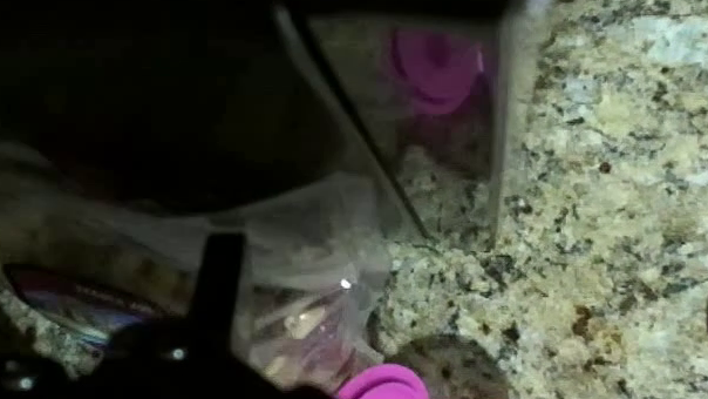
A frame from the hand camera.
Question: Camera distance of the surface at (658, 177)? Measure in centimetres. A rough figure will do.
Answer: 37cm

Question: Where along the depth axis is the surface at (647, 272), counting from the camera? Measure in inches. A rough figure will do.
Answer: 15in

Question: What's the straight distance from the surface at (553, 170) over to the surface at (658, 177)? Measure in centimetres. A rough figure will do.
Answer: 4cm

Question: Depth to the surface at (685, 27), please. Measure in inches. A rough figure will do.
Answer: 15in

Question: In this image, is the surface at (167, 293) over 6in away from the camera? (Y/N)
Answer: Y

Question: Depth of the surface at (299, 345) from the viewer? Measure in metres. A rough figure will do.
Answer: 0.26m

